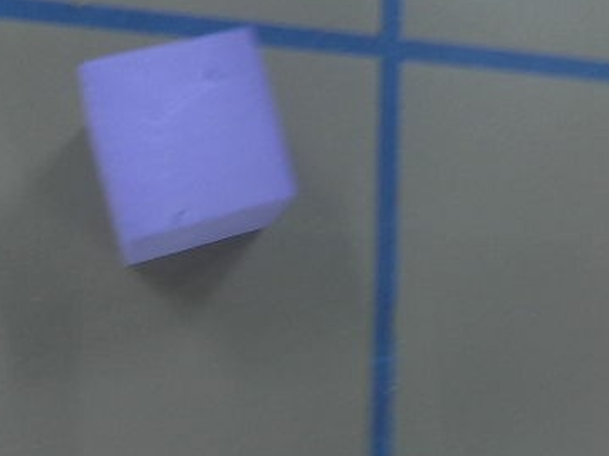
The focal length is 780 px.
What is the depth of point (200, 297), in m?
0.322
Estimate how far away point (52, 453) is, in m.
0.306
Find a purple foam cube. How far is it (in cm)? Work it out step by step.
Pixel: (182, 113)
Endpoints: (97, 166), (277, 118)
Size in the image = √((277 − 97)² + (166 − 118)²) = 186 px
True size ≈ 6.2 cm
Distance from the camera = focal length × true size ÷ size in the image = 780 × 6.2 ÷ 186 = 26.0 cm
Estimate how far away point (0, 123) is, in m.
0.307
